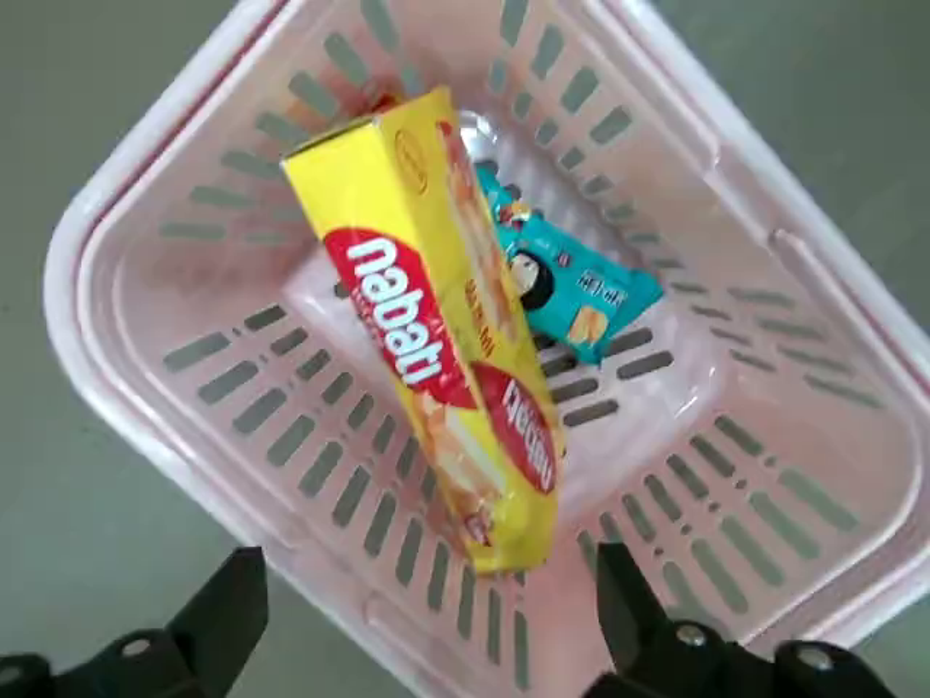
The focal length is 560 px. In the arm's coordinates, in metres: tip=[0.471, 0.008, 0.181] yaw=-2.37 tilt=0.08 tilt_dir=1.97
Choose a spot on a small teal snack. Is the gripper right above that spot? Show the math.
Small teal snack: pixel (579, 297)
Spot straight below the gripper: (450, 456)
Gap right in the image ~ 0.061 m
Gap up in the image ~ 0.057 m
Image right, in the arm's axes = (cos(yaw), sin(yaw)) = (cos(-2.37), sin(-2.37)) = (-0.717, -0.697)
Image up, in the arm's axes = (-sin(yaw), cos(yaw)) = (0.697, -0.717)
Move = gap right * image right + gap up * image up = 0.061 * (-0.717, -0.697) + 0.057 * (0.697, -0.717) = (-0.004, -0.083) m
New position = tip + move = (0.471, 0.008) + (-0.004, -0.083) = (0.467, -0.075) m
Distance to move = sqrt((-0.004)**2 + (-0.083)**2) = 0.083 m
Lined up (within 0.02 m)? 0.083 >= 0.02, so no
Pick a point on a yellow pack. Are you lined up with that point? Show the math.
Yellow pack: pixel (385, 185)
Spot straight below the gripper: (450, 456)
Gap right in the image ~ -0.018 m
Gap up in the image ~ 0.101 m
Image right, in the arm's axes = (cos(yaw), sin(yaw)) = (cos(-2.37), sin(-2.37)) = (-0.717, -0.697)
Image up, in the arm's axes = (-sin(yaw), cos(yaw)) = (0.697, -0.717)
Move = gap right * image right + gap up * image up = -0.018 * (-0.717, -0.697) + 0.101 * (0.697, -0.717) = (0.083, -0.060) m
New position = tip + move = (0.471, 0.008) + (0.083, -0.060) = (0.554, -0.052) m
Distance to move = sqrt(0.083**2 + (-0.060)**2) = 0.102 m
Lined up (within 0.02 m)? 0.102 >= 0.02, so no
